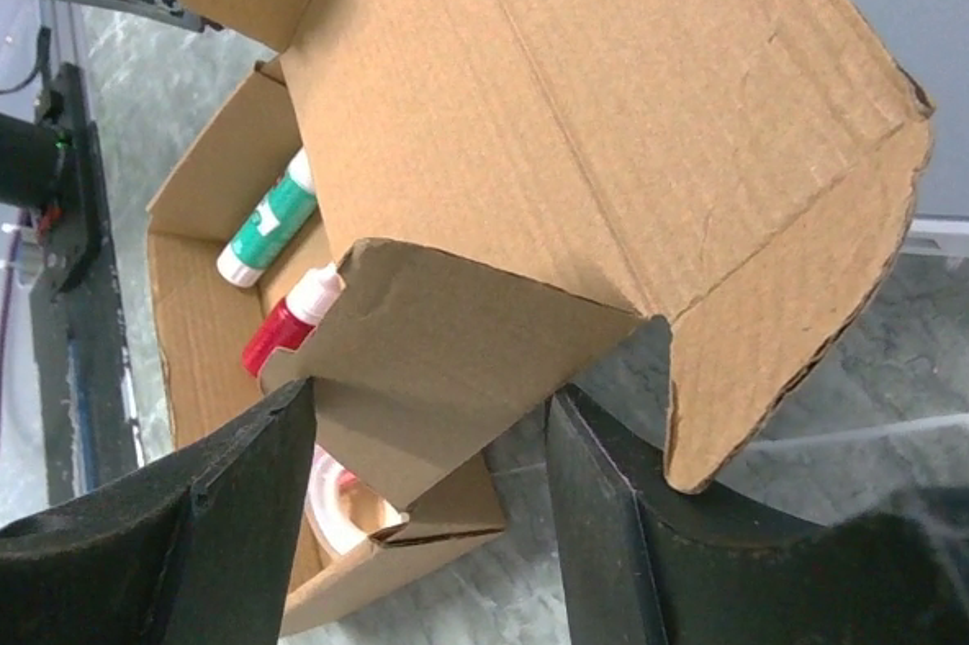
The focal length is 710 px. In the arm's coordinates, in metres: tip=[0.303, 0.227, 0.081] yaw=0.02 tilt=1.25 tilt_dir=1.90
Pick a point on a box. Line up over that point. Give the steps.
Box: pixel (586, 185)
Where the gripper would land: (430, 398)
Gap right in the image ≈ 0.030 m
Gap up in the image ≈ 0.044 m
Image right, in the arm's axes = (cos(yaw), sin(yaw)) = (cos(0.02), sin(0.02)) = (1.000, 0.020)
Image up, in the arm's axes = (-sin(yaw), cos(yaw)) = (-0.020, 1.000)
Move = gap right · image right + gap up · image up = 0.030 · (1.000, 0.020) + 0.044 · (-0.020, 1.000) = (0.029, 0.045) m
Goal = tip + move = (0.303, 0.227) + (0.029, 0.045) = (0.332, 0.272) m
Distance to move = √(0.029² + 0.045²) = 0.054 m
Lined up already (within 0.02 m)? 0.054 ≥ 0.02, so no
